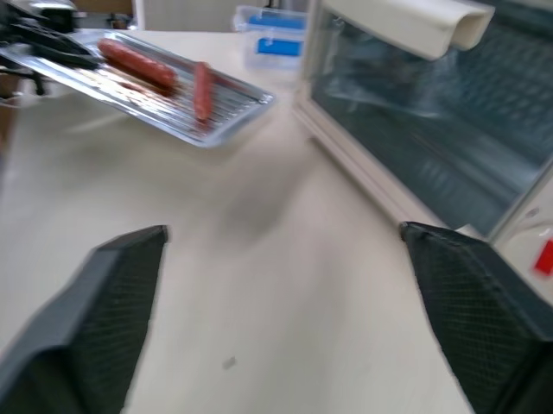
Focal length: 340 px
### Pixel (260, 254) nearer to the lens than pixel (166, 86)? Return a boolean.
True

### How much is the distance from pixel (229, 257) to pixel (405, 208)? Reply in plain English.
I get 5.6 in.

### Find the distance between pixel (403, 41) and pixel (355, 197). Reply in plain English.
They're about 6.7 in apart.

### Which is nearer to us in this shot, pixel (405, 208) or pixel (355, 197)? Reply in plain English.
It looks like pixel (405, 208) is nearer.

### Could you figure out which of pixel (229, 257) and pixel (403, 41) is farther away? Reply in plain English.
Pixel (229, 257).

### What is the distance between the camera and pixel (193, 208)? Reply in plain English.
It's about 11.8 in away.

